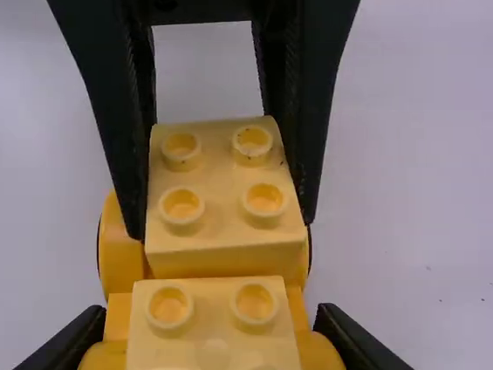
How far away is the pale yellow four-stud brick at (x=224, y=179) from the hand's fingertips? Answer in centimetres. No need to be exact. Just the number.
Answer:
4
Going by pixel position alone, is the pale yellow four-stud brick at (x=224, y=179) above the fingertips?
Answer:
yes
